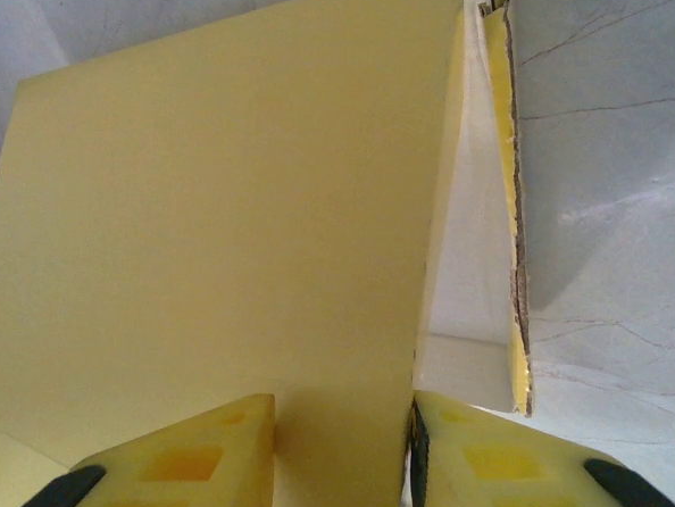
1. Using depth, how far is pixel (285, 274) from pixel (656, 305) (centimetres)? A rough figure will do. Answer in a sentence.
Pixel (285, 274) and pixel (656, 305) are 13 centimetres apart.
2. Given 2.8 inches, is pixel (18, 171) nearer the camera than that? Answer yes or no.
No
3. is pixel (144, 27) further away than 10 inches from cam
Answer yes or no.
No
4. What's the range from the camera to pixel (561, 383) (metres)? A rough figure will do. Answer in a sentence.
Seen from the camera, pixel (561, 383) lies at a depth of 0.19 metres.
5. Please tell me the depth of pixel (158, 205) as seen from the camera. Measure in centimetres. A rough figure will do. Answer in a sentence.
Pixel (158, 205) has a depth from the camera of 14 centimetres.
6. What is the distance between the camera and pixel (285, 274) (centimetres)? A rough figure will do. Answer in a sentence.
From where the picture was taken, pixel (285, 274) is about 11 centimetres away.
